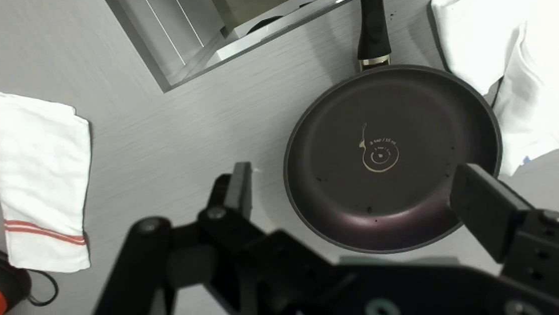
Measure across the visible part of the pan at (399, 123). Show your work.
Physical size ≈ 26.9 cm
Edge pixels: (329, 89), (500, 150)
Apparent size = √((500 − 329)² + (150 − 89)²) = 182 px
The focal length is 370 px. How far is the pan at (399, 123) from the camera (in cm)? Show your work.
Distance = focal length × physical size ÷ apparent size = 370 × 26.9 ÷ 182 = 54.7 cm
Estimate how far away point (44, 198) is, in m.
0.645
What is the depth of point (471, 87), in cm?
49.5
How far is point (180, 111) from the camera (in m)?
0.581
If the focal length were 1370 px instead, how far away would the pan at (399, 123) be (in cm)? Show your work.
Distance = focal length × physical size ÷ apparent size = 1370 × 26.9 ÷ 182 = 202.5 cm
